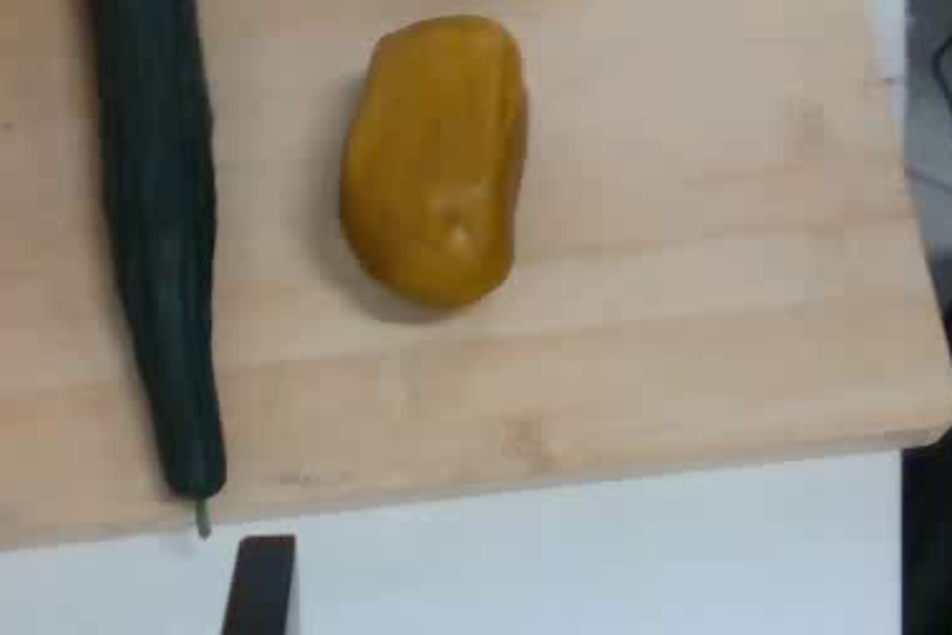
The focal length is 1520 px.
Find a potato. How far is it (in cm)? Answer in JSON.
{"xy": [439, 154], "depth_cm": 45.3}
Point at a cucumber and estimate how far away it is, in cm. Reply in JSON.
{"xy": [149, 124], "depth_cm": 47.4}
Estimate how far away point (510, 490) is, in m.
0.458
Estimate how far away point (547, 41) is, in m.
0.511
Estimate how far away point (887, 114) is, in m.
0.498
